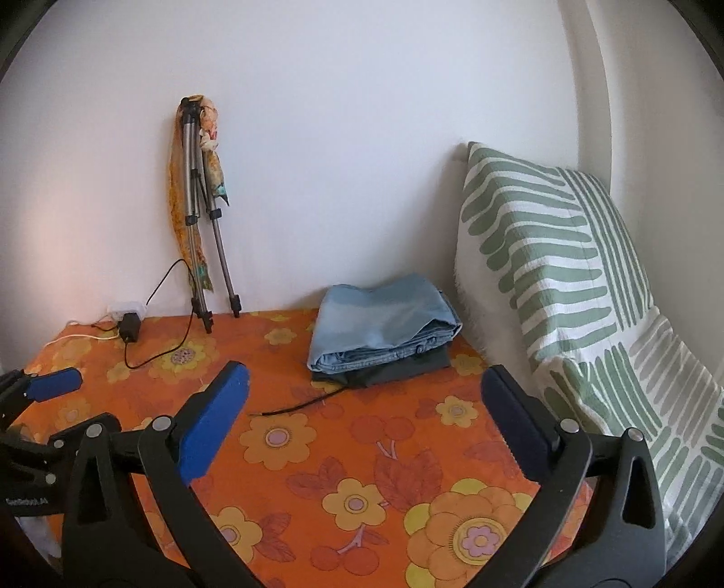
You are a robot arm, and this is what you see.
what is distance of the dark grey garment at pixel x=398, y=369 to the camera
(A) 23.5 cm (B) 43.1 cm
(B) 43.1 cm
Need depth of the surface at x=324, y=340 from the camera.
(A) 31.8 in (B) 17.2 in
(B) 17.2 in
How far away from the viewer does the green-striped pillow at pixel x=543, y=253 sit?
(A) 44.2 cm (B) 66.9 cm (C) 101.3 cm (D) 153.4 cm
(A) 44.2 cm
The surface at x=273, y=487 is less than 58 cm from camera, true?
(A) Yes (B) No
(A) Yes
